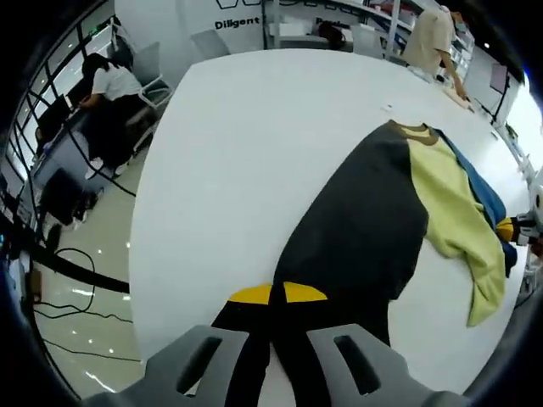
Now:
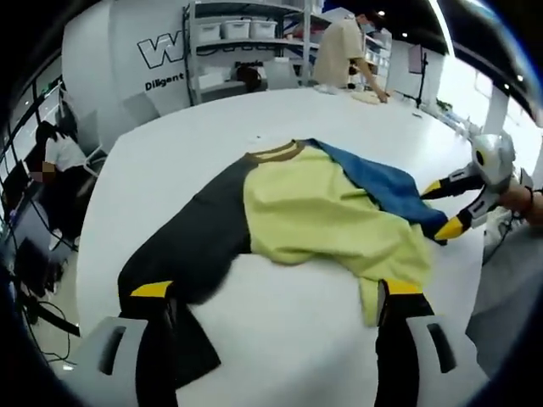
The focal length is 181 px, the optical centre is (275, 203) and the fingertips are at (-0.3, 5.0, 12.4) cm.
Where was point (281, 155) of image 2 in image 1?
[422, 137]
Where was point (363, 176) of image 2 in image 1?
[480, 191]
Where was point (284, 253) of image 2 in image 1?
[447, 245]
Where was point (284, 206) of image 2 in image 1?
[445, 199]
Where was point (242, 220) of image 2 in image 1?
[416, 200]
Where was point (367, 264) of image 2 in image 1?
[481, 274]
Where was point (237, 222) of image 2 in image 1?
[412, 201]
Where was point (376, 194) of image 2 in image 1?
[489, 214]
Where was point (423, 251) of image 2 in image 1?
[503, 276]
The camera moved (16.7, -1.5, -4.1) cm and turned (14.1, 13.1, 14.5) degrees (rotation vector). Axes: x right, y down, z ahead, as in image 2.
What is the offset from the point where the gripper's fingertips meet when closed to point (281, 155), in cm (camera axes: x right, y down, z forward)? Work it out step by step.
Match in image 1: (422, 137)
Lens distortion: too large to triangulate
Depth by eye ≈ 34.8 cm
Right of the camera ≈ 1.1 cm
Down from the camera ≈ -9.5 cm
Offset = (right, down, depth) − fingertips = (1.1, -9.5, 34.8) − (-0.3, 5.0, 12.4) = (1.4, -14.5, 22.4) cm
Between the fingers? no
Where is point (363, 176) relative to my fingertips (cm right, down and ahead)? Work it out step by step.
Match in image 1: (480, 191)
Lens distortion: too large to triangulate
Depth by eye ≈ 29.2 cm
Right of the camera ≈ 15.7 cm
Down from the camera ≈ -4.8 cm
Offset = (right, down, depth) − fingertips = (15.7, -4.8, 29.2) − (-0.3, 5.0, 12.4) = (16.0, -9.8, 16.8) cm
Between the fingers? no
